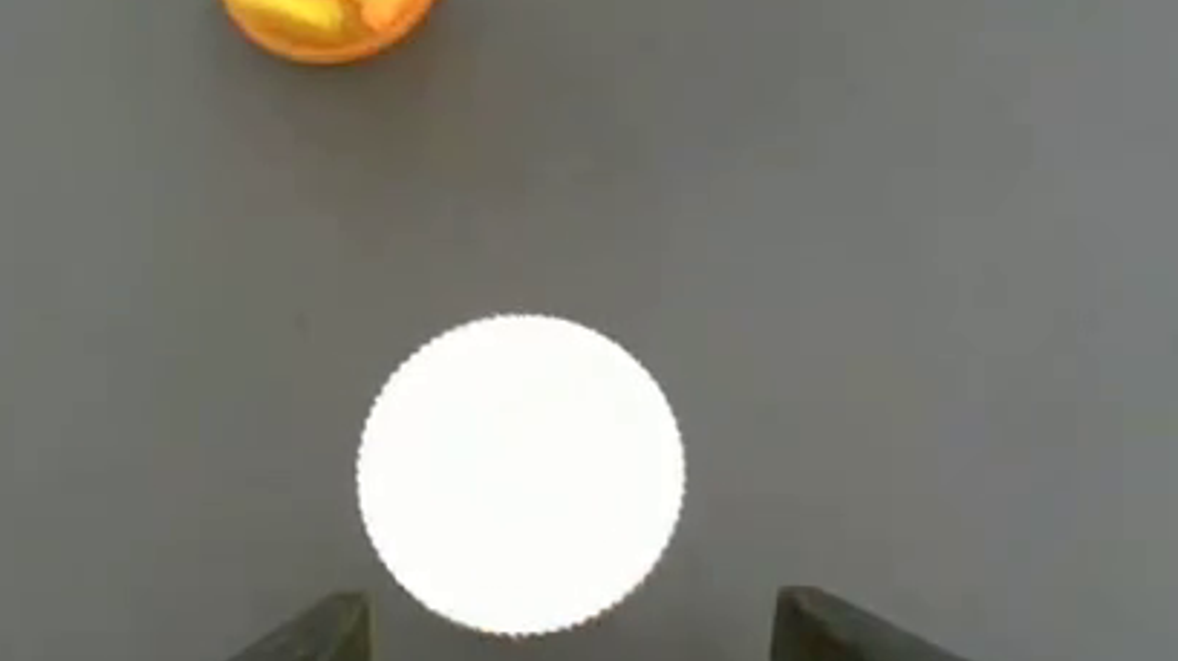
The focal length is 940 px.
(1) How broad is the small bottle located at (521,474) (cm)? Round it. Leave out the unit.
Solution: 3
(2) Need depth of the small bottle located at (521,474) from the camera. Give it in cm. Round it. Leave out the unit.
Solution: 8
